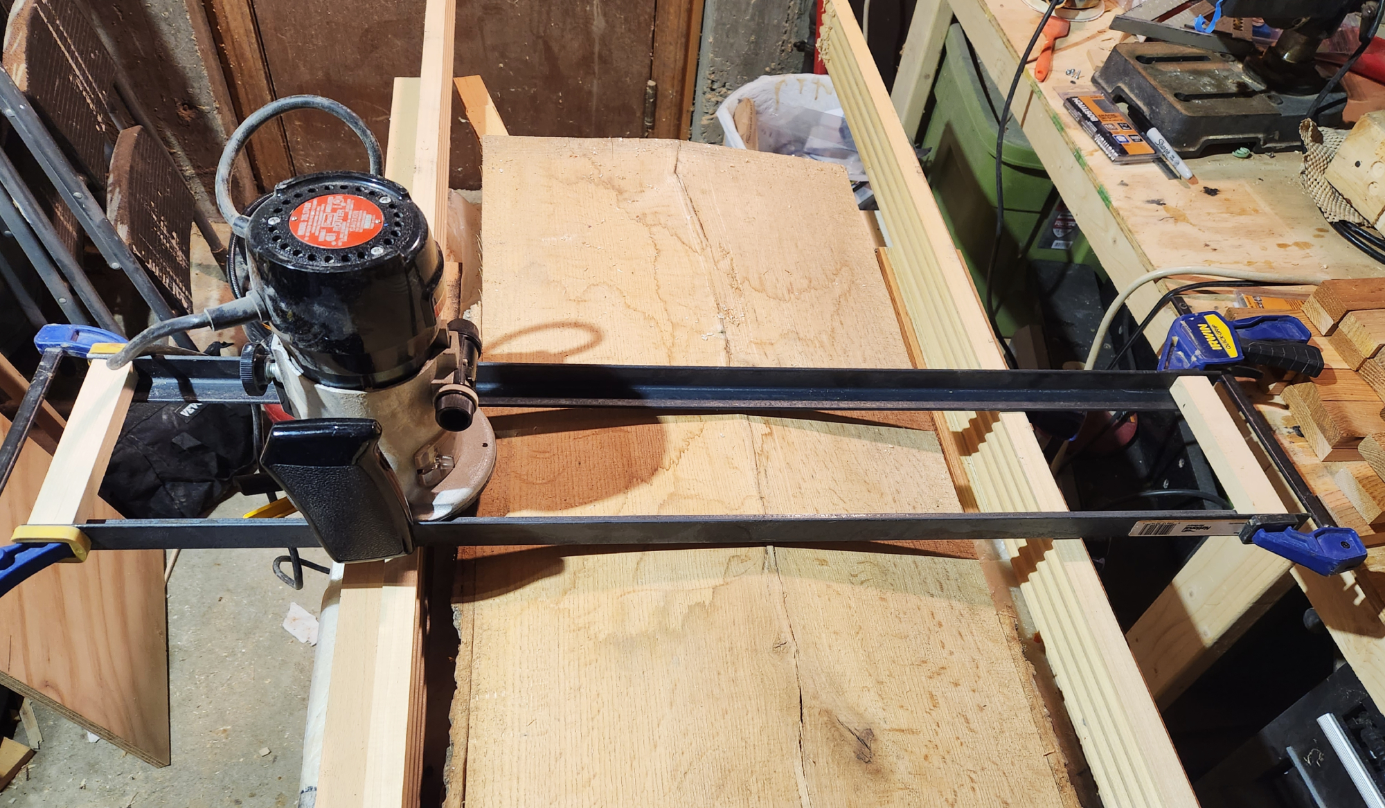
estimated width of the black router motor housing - 11.6 centimetres.
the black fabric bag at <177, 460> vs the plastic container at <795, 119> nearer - The black fabric bag.
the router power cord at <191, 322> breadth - 0.8 centimetres.
